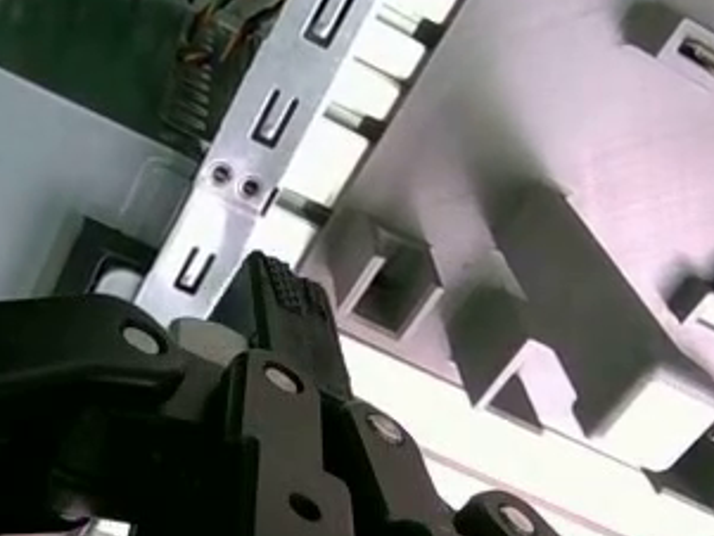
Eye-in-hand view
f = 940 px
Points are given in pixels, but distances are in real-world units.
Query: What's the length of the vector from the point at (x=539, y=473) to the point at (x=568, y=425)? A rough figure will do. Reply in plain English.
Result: distance from the point at (x=539, y=473) to the point at (x=568, y=425) is roughly 33 millimeters
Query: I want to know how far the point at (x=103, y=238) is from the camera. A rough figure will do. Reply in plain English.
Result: Relative to the camera, the point at (x=103, y=238) sits at a depth of 205 millimeters.
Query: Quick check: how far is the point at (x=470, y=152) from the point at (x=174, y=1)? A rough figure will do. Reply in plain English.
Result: distance from the point at (x=470, y=152) to the point at (x=174, y=1) is roughly 125 millimeters
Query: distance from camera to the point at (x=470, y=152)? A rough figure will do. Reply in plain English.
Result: Looking through the camera, the point at (x=470, y=152) is about 377 millimeters away.
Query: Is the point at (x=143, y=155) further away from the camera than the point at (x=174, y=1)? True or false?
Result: False.
